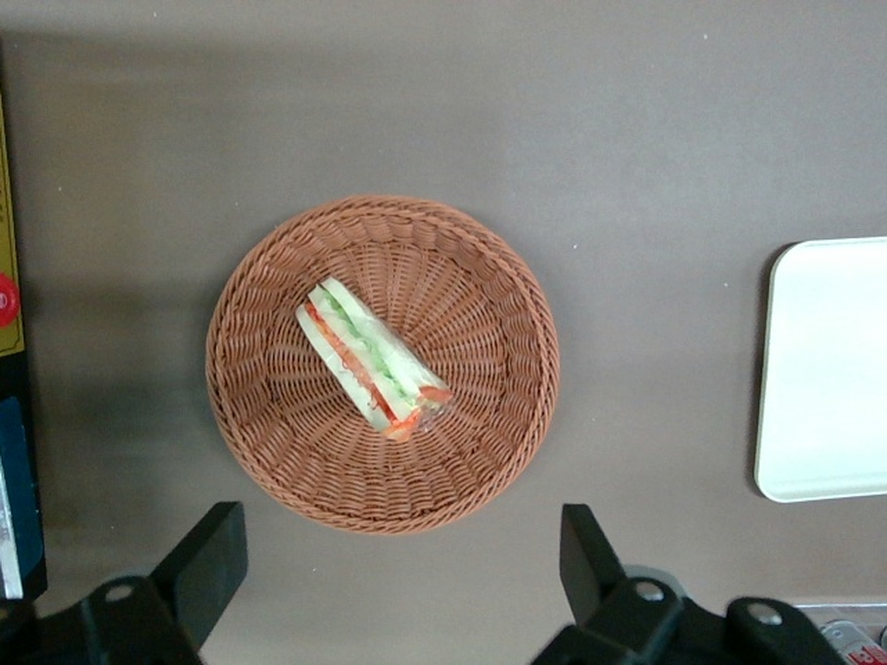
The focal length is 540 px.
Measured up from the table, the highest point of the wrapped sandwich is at 11.9 centimetres.
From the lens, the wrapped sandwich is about 39.8 centimetres away.
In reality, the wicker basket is 29.1 centimetres wide.
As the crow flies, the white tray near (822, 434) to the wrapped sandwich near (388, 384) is 45.6 centimetres.
